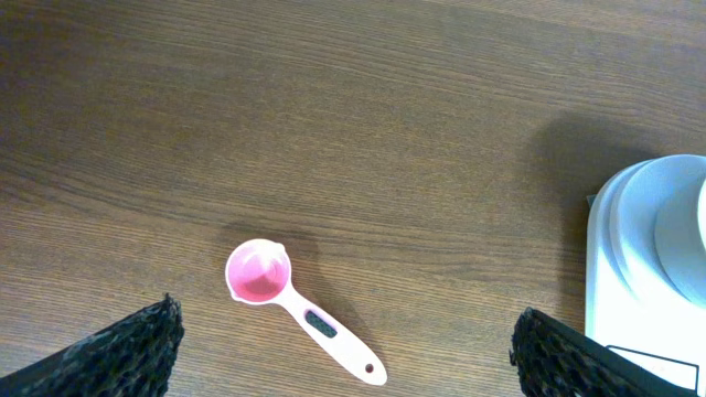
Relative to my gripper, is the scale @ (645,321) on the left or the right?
Right.
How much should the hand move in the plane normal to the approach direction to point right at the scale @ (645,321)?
Move 8.4 inches right and 4.8 inches down.
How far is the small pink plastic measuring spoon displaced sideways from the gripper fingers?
Looks like 2.8 inches left.
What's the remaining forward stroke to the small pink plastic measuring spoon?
About 6.0 inches along the axis.
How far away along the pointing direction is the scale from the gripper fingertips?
I'd say 4.8 inches.
